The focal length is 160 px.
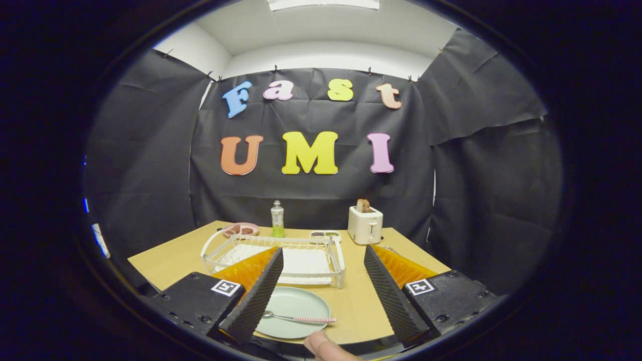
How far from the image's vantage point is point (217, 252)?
362 millimetres

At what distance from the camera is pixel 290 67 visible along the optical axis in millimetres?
960

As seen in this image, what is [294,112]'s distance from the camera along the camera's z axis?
962 millimetres

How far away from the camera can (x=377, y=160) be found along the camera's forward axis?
3.197 ft

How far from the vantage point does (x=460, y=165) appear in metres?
0.712

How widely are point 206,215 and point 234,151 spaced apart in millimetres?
557

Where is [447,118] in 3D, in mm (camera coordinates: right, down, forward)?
(810, -507, 743)

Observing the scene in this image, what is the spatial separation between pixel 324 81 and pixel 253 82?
56.8 cm

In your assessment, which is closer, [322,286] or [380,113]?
[322,286]

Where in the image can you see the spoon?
(305, 319)

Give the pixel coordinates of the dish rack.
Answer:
[311, 257]

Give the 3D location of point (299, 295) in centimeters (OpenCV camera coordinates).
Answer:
(-6.2, 30.7, 29.5)

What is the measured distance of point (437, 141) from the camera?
2.942ft

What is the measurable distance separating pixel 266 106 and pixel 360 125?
66.8cm

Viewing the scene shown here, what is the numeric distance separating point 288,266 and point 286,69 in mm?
1475

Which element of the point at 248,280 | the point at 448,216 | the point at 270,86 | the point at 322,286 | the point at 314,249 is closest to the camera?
the point at 248,280

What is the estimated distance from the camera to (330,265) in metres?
0.461

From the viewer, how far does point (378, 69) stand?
993 millimetres

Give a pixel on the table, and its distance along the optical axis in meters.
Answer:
(361, 300), 0.288 meters

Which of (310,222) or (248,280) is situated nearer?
(248,280)
